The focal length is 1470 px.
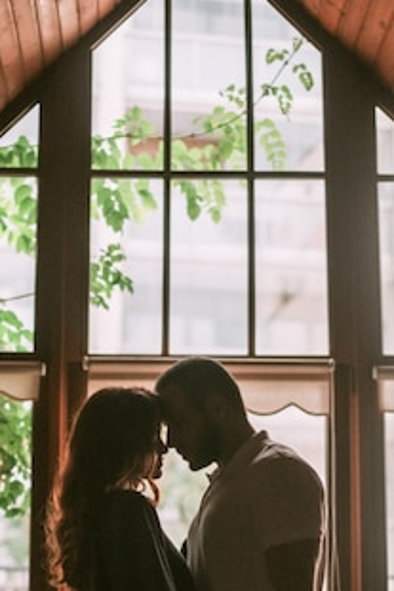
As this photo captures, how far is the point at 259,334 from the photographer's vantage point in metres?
5.38

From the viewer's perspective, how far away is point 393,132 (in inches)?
223

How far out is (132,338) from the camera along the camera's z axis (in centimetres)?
538

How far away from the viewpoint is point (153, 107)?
18.5 feet

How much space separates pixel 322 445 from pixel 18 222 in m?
1.40

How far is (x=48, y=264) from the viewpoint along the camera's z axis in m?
5.44

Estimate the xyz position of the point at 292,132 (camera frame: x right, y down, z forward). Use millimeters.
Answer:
(361, -616, 5641)

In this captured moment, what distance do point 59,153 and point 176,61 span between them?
575mm

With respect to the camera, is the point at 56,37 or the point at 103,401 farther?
the point at 56,37

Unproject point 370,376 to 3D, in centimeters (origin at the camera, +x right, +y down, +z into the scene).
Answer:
(63, 30, 537)

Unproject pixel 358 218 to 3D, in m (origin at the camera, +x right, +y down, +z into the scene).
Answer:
(0.60, -0.29, 5.54)

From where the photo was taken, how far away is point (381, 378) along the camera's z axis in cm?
533

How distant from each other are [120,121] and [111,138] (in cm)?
8

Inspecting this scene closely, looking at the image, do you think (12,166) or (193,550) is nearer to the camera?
(193,550)

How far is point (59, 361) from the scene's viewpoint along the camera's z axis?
5.32 m

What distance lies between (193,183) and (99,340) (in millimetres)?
687

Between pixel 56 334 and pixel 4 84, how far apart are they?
0.94 meters

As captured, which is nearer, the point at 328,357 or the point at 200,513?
the point at 200,513

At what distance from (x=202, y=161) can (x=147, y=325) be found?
2.20 feet

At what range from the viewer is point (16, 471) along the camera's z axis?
210 inches

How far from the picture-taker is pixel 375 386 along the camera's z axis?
5.35 metres
